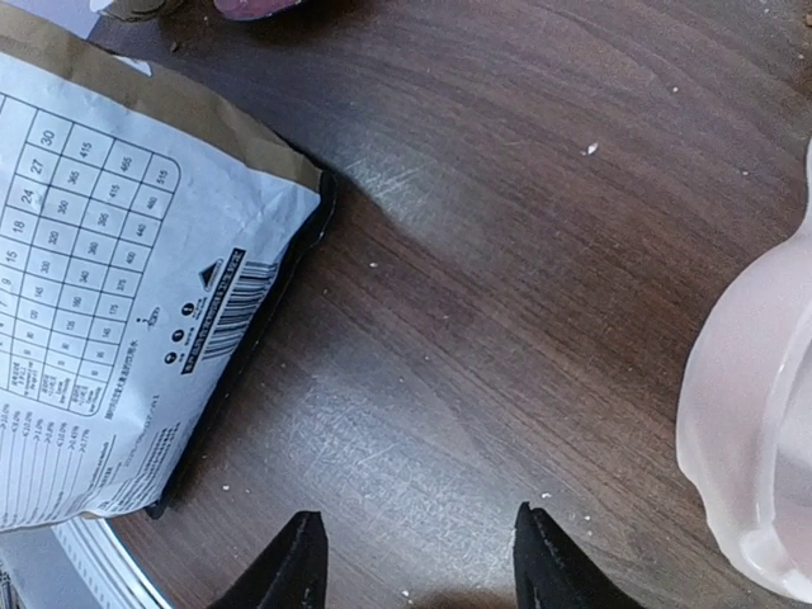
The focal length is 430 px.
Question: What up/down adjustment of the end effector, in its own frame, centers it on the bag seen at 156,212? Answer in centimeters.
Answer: Up 6.5 cm.

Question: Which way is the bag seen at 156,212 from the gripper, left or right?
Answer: Left.

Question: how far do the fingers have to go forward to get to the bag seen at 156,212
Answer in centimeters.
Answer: About 5.8 cm.

